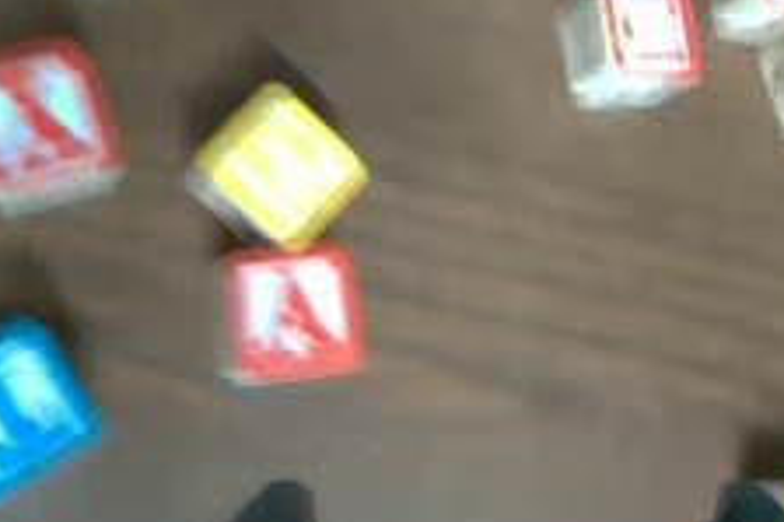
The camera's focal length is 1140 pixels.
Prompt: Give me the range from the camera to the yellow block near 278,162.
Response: About 28.8 cm.

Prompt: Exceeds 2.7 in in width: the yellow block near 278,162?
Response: No.

